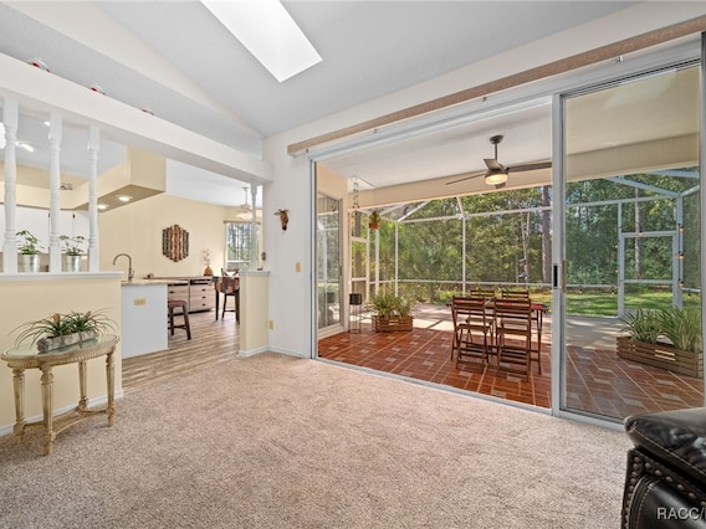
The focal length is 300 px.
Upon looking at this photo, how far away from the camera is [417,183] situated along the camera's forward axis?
6393mm

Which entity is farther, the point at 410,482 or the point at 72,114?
the point at 72,114

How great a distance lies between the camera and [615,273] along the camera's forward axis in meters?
2.19

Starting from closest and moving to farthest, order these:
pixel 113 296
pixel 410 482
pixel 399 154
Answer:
pixel 410 482 < pixel 113 296 < pixel 399 154

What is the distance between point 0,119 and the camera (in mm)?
3339

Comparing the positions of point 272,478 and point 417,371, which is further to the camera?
point 417,371

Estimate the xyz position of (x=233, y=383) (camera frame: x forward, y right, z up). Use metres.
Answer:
(2.87, -1.15, -1.13)

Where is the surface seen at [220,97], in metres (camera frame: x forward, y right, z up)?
(3.42, -1.51, 1.91)

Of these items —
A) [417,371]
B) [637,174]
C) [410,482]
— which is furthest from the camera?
[417,371]

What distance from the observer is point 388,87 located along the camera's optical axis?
2.94 metres

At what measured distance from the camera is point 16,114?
6.98ft

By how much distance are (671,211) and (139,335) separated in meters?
5.32

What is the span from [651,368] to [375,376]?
84.4 inches

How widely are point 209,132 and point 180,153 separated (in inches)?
41.5

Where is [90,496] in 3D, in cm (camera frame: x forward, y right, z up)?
(145, -127, -112)

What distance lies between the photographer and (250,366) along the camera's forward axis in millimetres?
3344

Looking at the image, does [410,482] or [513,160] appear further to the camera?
[513,160]

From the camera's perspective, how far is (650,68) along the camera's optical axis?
2.00 meters

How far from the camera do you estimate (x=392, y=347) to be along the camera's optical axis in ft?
14.2

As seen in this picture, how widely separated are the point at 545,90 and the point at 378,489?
2.92 m

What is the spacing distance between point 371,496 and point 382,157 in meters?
4.30

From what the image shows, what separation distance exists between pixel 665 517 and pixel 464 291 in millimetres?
6727

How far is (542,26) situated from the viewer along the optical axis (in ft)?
7.16
